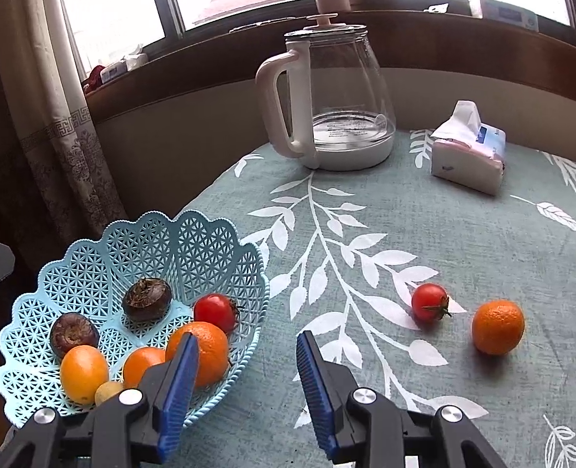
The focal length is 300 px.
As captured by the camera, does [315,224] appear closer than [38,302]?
No

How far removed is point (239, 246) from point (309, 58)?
0.245 meters

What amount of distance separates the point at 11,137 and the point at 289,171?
117.4 cm

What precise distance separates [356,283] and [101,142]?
949 mm

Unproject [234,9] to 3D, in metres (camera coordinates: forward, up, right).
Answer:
(0.623, 0.603, -0.116)

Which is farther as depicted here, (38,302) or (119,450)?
(38,302)

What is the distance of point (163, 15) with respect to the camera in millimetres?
613

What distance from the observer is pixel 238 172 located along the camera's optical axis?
401 millimetres

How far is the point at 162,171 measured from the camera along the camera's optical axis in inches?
31.49

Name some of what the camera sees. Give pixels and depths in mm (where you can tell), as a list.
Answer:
- red tomato (217, 311): 180 mm
- glass kettle (330, 103)
- worktop (420, 214): 278 mm
- big orange (205, 351)
- small tan fruit (107, 391)
- blue basket (89, 259): 235 mm

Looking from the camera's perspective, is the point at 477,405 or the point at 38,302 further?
the point at 38,302

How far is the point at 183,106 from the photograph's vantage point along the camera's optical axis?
0.661m

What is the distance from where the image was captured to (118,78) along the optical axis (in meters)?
0.658

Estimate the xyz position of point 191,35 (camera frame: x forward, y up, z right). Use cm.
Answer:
(64.7, 54.4, -23.3)

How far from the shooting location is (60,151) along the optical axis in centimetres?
69.9

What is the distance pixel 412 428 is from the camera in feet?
0.207

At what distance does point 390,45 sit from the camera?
0.454 m

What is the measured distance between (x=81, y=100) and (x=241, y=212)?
73.6 centimetres
